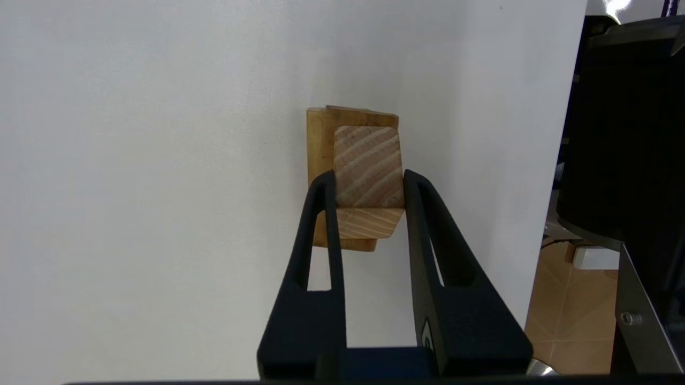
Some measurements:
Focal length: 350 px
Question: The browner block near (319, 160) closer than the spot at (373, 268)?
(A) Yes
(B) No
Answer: A

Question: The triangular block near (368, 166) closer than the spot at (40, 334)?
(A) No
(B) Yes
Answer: B

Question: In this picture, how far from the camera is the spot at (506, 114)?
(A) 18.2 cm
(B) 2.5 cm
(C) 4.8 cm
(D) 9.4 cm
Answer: A

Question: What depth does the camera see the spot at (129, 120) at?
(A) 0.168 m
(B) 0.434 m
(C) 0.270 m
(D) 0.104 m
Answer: A

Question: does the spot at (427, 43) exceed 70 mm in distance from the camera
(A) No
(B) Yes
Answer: B

